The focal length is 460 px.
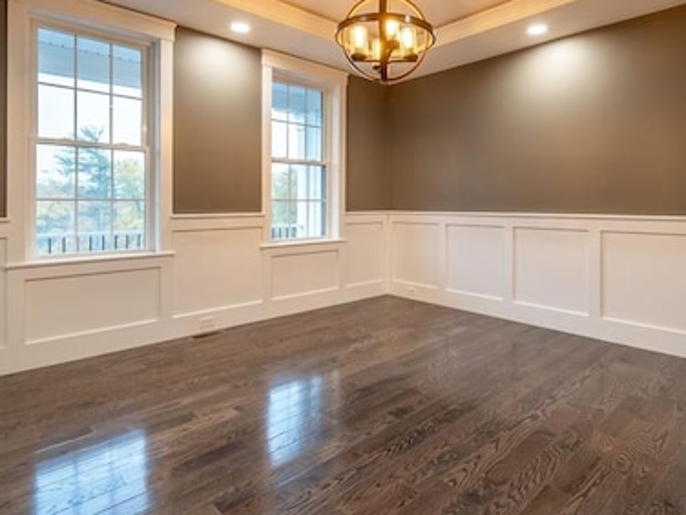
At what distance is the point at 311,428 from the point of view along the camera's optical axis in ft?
7.85

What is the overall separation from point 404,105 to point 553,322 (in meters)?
2.84

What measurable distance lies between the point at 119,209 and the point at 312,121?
213cm

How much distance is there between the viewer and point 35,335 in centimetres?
329

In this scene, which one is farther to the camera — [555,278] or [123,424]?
[555,278]

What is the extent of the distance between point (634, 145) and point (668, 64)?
0.62 m

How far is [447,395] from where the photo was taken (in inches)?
107

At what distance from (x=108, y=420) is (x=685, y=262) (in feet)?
12.6

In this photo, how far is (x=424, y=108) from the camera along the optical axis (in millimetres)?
4941

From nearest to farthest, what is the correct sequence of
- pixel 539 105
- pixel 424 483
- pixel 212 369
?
pixel 424 483 < pixel 212 369 < pixel 539 105

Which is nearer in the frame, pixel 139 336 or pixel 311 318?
pixel 139 336

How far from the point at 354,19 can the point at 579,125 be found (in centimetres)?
235

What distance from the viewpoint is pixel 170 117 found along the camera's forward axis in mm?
3671

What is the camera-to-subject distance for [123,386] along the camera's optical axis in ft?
9.72

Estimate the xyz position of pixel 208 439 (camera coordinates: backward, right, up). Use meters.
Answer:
(-2.31, -0.62, -0.84)

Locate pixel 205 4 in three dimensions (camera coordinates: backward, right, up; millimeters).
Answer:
(-3253, -997, 1855)

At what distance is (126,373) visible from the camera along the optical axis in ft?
10.4

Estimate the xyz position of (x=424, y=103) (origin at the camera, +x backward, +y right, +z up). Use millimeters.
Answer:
(-4934, 919, 1735)

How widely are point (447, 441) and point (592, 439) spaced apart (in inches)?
27.1

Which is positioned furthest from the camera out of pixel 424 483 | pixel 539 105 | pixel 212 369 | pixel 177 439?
pixel 539 105

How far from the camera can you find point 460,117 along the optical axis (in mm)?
4588

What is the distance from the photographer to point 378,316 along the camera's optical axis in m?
4.48

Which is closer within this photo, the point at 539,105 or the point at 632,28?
the point at 632,28
